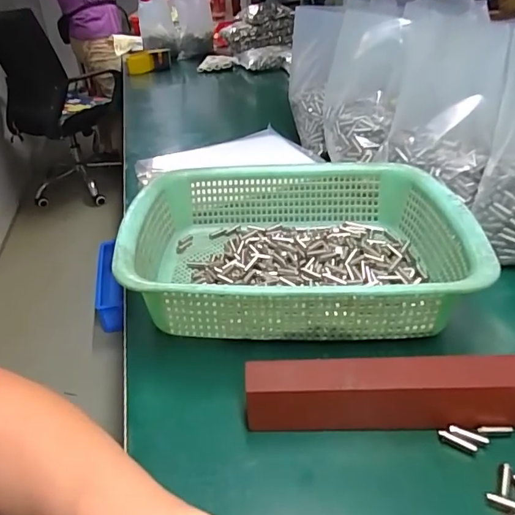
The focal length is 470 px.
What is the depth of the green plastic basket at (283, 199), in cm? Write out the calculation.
Edges: (112, 253), (496, 253)
Real size ≈ 36.1 cm
Size in pixels = 496 - 112 = 384 px
Depth = focal length × real size / size in pixels = 470 × 36.1 / 384 = 44.2 cm
